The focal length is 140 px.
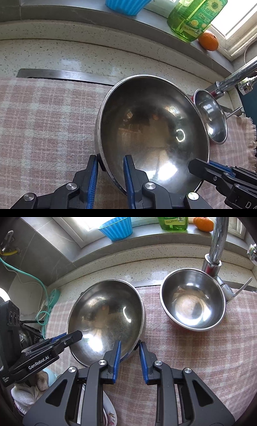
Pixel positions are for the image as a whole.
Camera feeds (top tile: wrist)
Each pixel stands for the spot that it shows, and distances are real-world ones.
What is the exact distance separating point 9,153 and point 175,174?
0.212m

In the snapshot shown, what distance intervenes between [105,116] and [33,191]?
0.127 m

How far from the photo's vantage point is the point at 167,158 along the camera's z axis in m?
0.167

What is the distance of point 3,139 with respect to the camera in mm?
124

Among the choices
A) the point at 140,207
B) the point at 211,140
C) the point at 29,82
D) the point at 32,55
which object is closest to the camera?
the point at 140,207

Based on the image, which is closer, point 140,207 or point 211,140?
point 140,207

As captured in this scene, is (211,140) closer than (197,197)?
No

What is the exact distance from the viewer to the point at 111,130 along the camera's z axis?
142 mm

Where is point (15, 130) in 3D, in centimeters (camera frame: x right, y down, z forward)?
(-14.3, 3.0, 13.7)

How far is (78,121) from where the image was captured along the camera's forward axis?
18.1 cm

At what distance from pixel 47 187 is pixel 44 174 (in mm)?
17

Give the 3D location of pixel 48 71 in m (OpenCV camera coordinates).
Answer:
(-0.143, -0.065, 0.226)

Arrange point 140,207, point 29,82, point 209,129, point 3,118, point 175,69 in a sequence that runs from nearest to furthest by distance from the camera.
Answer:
1. point 140,207
2. point 3,118
3. point 29,82
4. point 209,129
5. point 175,69

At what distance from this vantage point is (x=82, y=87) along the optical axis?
0.690ft

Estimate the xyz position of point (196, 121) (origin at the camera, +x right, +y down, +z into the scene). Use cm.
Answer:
(9.5, 2.1, 17.9)

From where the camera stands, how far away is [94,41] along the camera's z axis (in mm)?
298

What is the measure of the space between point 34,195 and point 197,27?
426 mm

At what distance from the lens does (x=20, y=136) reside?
137 mm

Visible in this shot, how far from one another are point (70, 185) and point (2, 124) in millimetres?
147

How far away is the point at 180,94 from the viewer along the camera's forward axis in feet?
0.607

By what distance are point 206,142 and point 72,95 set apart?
0.198 m

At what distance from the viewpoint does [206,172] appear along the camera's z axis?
4.75 inches

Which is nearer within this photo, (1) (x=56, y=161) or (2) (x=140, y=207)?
(2) (x=140, y=207)
